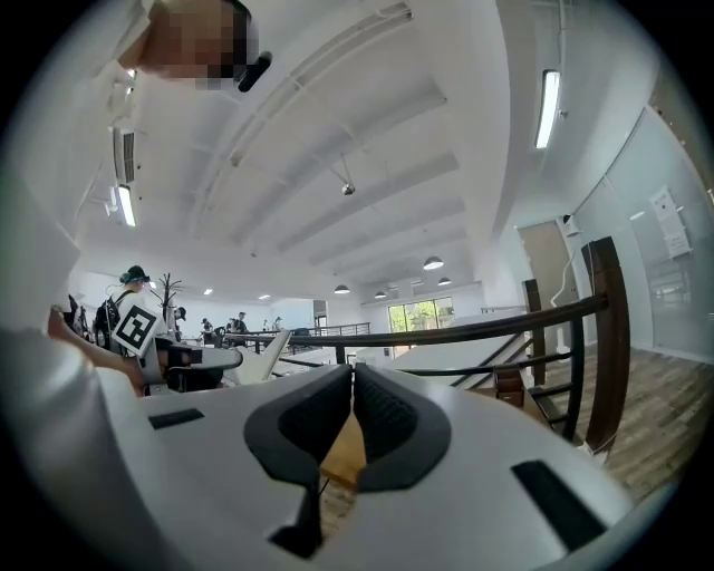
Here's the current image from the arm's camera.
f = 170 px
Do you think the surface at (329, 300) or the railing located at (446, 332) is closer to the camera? the railing located at (446, 332)
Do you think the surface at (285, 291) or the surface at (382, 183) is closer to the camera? the surface at (382, 183)
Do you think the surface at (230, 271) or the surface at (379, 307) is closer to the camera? the surface at (230, 271)
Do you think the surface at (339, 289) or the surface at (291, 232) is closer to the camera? the surface at (291, 232)
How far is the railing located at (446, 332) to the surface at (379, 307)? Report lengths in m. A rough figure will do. 6.2 m
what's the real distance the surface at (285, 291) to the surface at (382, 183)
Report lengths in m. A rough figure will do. 4.6 m
